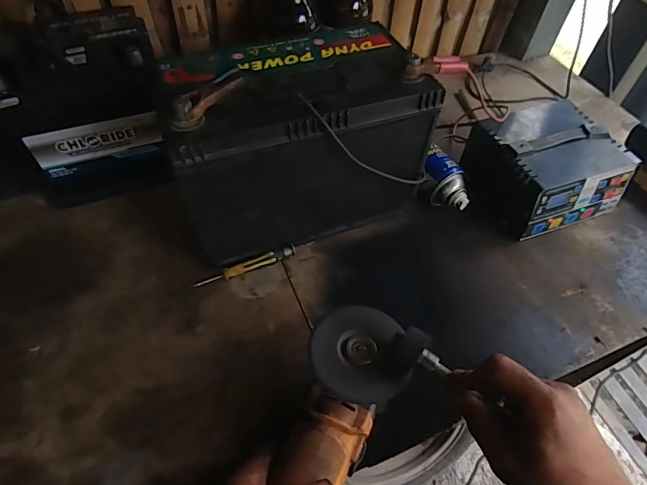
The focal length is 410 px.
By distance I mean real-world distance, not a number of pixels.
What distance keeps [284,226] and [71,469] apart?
0.332 m

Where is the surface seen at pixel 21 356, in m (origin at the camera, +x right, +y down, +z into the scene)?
(-0.341, 0.129, 0.462)

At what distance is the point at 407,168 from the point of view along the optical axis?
526 millimetres

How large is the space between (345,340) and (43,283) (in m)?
0.407

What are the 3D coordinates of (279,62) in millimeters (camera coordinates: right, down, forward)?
(-51, -206, 476)

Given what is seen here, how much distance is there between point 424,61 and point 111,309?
470mm

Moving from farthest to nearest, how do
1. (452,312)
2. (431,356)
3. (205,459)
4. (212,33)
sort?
(212,33) > (452,312) > (205,459) > (431,356)

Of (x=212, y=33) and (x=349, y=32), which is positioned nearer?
(x=349, y=32)

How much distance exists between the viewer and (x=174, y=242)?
0.560m

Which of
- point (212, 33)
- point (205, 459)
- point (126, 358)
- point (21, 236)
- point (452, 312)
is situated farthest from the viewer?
point (212, 33)

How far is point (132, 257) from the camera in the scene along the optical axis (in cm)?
55.4

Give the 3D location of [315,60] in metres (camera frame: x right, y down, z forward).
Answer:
(-0.009, -0.213, 0.484)

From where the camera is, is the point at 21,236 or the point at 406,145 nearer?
the point at 406,145

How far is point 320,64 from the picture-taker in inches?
18.86

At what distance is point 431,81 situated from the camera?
1.513 ft

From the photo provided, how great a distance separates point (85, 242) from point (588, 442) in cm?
60.8

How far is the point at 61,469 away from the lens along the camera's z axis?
0.397m

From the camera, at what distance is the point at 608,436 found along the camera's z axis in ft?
3.814

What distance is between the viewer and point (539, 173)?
53.3cm

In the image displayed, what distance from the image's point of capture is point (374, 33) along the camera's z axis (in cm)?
52.0

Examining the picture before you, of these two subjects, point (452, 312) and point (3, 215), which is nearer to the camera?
point (452, 312)

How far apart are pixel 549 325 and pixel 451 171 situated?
23.8cm

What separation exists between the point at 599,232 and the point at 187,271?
58.4cm
